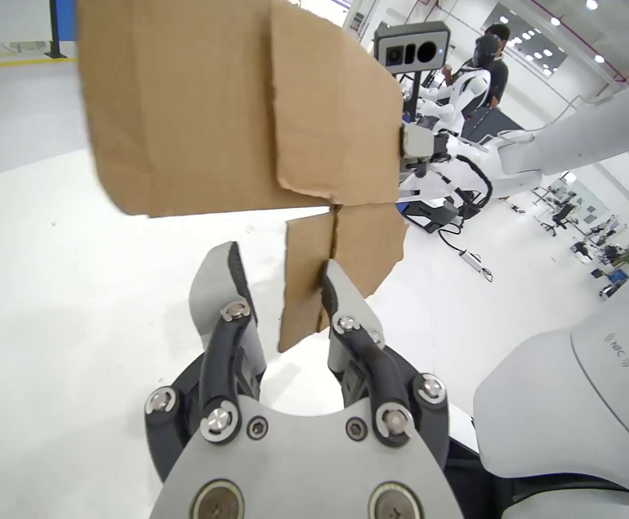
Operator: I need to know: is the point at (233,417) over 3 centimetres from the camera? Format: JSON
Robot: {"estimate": true}
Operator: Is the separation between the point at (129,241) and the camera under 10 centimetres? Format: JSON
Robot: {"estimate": false}
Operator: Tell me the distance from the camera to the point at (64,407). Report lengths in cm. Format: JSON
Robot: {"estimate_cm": 18.6}
